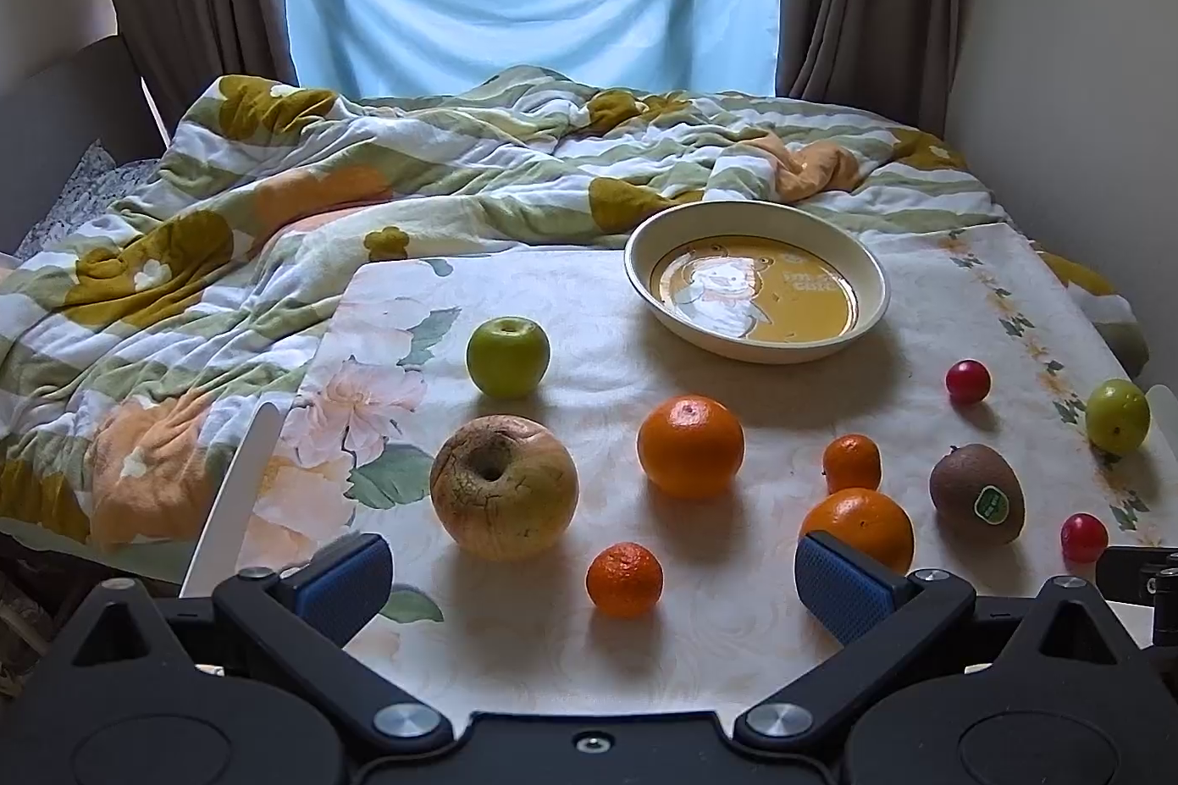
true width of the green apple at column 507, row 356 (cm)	5
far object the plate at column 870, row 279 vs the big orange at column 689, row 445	plate
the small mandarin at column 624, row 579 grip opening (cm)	4
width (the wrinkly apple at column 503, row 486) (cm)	7
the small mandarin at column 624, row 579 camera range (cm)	28
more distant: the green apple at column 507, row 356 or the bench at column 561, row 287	bench
